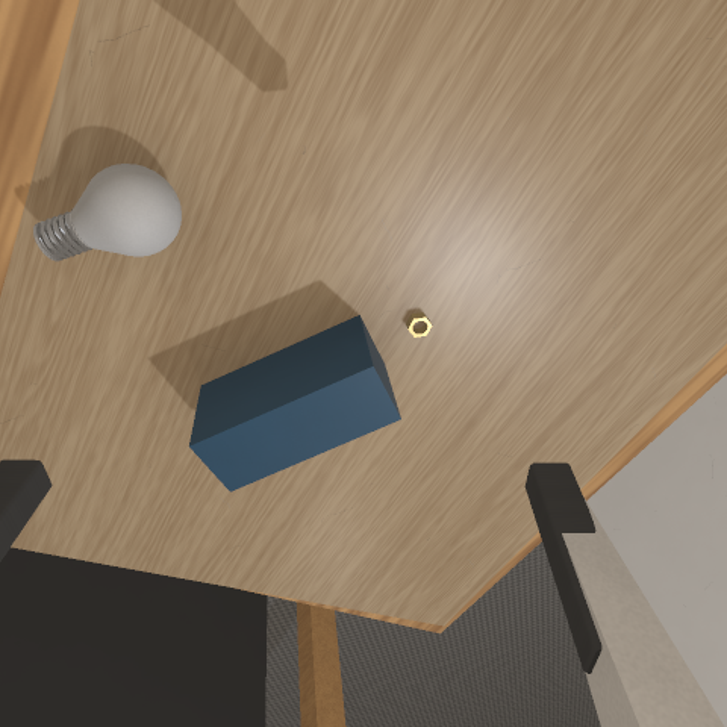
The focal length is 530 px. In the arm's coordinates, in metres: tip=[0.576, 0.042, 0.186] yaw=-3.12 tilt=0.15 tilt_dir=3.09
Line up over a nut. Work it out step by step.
Nut: pixel (420, 330)
Where the gripper would land: (284, 258)
Error right in the image ≈ 0.058 m
Error up in the image ≈ -0.037 m
Image right, in the arm's axes = (cos(yaw), sin(yaw)) = (cos(-3.12), sin(-3.12)) = (-1.000, -0.022)
Image up, in the arm's axes = (-sin(yaw), cos(yaw)) = (0.022, -1.000)
Move = error right · image right + error up · image up = 0.058 · (-1.000, -0.022) + (-0.037) · (0.022, -1.000) = (-0.059, 0.036) m
Target = tip + move = (0.576, 0.042) + (-0.059, 0.036) = (0.517, 0.078) m
Length of the move = √((-0.059)² + 0.036²) = 0.069 m
Lined up before the move (within 0.02 m)? 0.069 ≥ 0.02, so no
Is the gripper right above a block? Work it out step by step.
Block: pixel (293, 405)
Where the gripper would land: (284, 258)
Error right in the image ≈ 0.000 m
Error up in the image ≈ -0.044 m
Image right, in the arm's axes = (cos(yaw), sin(yaw)) = (cos(-3.12), sin(-3.12)) = (-1.000, -0.022)
Image up, in the arm's axes = (-sin(yaw), cos(yaw)) = (0.022, -1.000)
Move = error right · image right + error up · image up = 0.000 · (-1.000, -0.022) + (-0.044) · (0.022, -1.000) = (-0.001, 0.044) m
Target = tip + move = (0.576, 0.042) + (-0.001, 0.044) = (0.575, 0.086) m
Length of the move = √((-0.001)² + 0.044²) = 0.044 m
Lined up (within 0.02 m)? 0.044 ≥ 0.02, so no
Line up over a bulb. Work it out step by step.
Bulb: pixel (115, 215)
Where the gripper would land: (284, 258)
Error right in the image ≈ -0.049 m
Error up in the image ≈ 0.028 m
Image right, in the arm's axes = (cos(yaw), sin(yaw)) = (cos(-3.12), sin(-3.12)) = (-1.000, -0.022)
Image up, in the arm's axes = (-sin(yaw), cos(yaw)) = (0.022, -1.000)
Move = error right · image right + error up · image up = -0.049 · (-1.000, -0.022) + 0.028 · (0.022, -1.000) = (0.050, -0.027) m
Target = tip + move = (0.576, 0.042) + (0.050, -0.027) = (0.626, 0.015) m
Length of the move = √(0.050² + (-0.027)²) = 0.057 m
Lined up before the move (within 0.02 m)? 0.057 ≥ 0.02, so no
